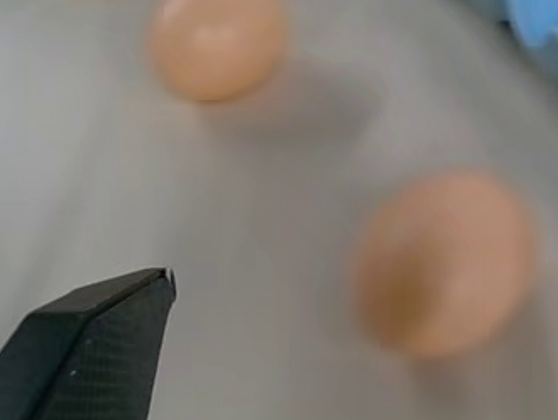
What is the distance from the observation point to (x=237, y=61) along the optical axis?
22.3 cm

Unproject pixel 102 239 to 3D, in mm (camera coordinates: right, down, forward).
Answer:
(-50, 9, 202)

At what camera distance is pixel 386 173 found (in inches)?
7.97

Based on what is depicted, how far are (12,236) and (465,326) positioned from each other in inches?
5.40

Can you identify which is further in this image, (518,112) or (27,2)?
(27,2)

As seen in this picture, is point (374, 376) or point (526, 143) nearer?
point (374, 376)

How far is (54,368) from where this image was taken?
0.225 ft

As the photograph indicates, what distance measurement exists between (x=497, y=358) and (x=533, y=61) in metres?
0.127

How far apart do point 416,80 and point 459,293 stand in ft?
0.377

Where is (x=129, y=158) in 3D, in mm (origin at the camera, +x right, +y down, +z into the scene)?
(-48, -17, 225)

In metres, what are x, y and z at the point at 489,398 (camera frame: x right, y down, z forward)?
(0.047, 0.042, 0.144)

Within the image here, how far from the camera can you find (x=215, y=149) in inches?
8.73

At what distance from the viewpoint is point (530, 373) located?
14.7 cm

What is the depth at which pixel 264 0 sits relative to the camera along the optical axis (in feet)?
0.745

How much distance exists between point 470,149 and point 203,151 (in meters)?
0.085

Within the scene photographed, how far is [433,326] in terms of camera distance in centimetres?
14.0

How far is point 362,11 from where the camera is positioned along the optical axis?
0.882 feet

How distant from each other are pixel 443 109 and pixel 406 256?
94mm

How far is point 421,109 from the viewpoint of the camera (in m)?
0.222

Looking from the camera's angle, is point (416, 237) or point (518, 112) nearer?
point (416, 237)

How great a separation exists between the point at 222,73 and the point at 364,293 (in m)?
0.103

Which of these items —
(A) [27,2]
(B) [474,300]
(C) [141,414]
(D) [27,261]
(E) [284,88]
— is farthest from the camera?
(A) [27,2]

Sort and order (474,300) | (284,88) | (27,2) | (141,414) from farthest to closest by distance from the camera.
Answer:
1. (27,2)
2. (284,88)
3. (474,300)
4. (141,414)
